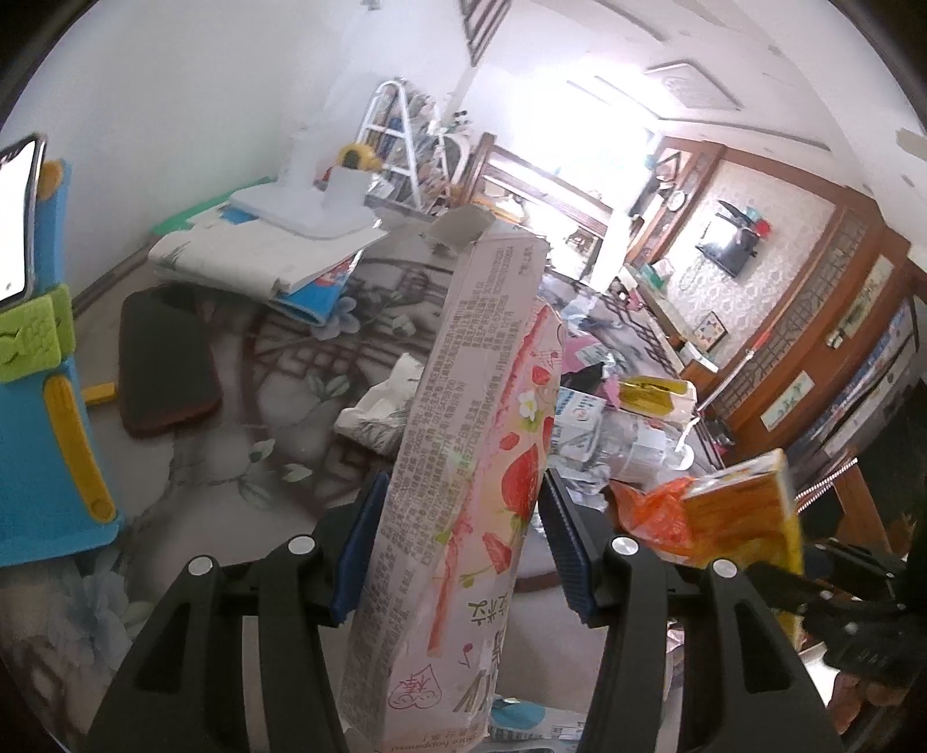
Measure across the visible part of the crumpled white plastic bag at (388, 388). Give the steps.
Actual size ~ 7.2 cm
Opposite edges: (361, 445), (407, 352)
Size in the image = sqrt((407 - 361)**2 + (445 - 352)**2) = 104 px
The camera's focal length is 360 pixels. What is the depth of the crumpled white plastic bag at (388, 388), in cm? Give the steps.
Distance = focal length * actual size / size in the image = 360 * 7.2 / 104 = 24.9 cm
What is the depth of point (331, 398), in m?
0.262
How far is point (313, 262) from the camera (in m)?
0.331
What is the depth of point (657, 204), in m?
3.604
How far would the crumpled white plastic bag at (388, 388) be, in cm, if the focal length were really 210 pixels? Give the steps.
Distance = focal length * actual size / size in the image = 210 * 7.2 / 104 = 14.5 cm
